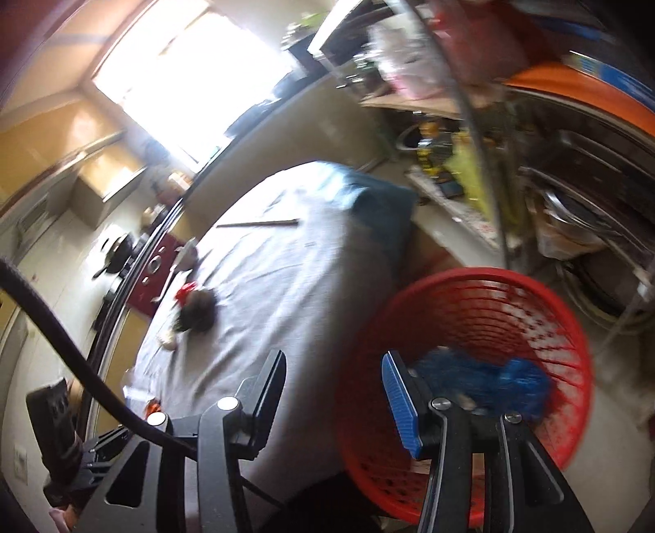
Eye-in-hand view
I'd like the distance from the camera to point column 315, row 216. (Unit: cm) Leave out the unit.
32.7
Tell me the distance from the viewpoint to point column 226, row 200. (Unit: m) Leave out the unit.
1.543
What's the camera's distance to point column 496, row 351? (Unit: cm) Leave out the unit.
23.0
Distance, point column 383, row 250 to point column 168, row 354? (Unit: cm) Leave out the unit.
51.3
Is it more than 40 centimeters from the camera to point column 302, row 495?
no
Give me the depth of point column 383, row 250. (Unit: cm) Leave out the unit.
27.5
